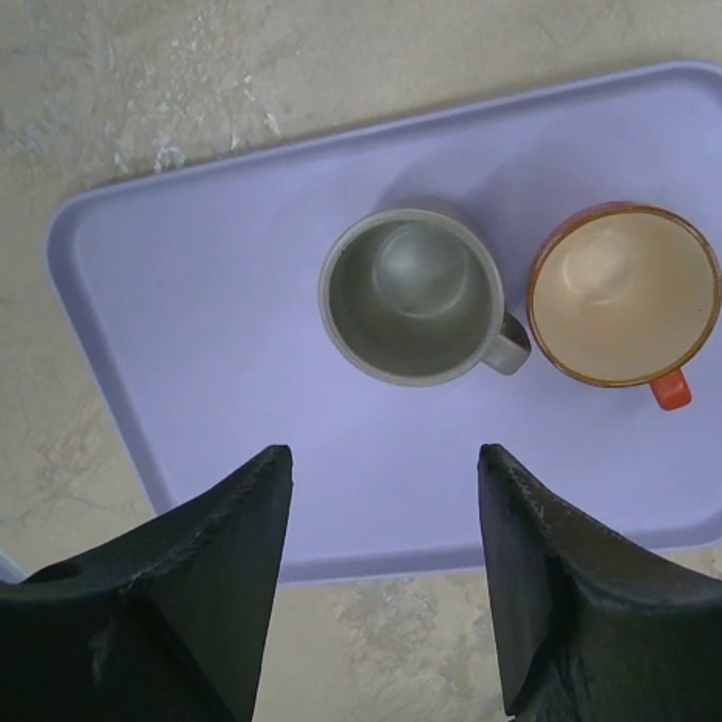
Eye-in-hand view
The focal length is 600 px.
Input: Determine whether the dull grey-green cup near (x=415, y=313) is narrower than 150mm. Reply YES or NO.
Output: YES
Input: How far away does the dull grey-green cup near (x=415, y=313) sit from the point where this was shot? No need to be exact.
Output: It's roughly 265mm from the lens.
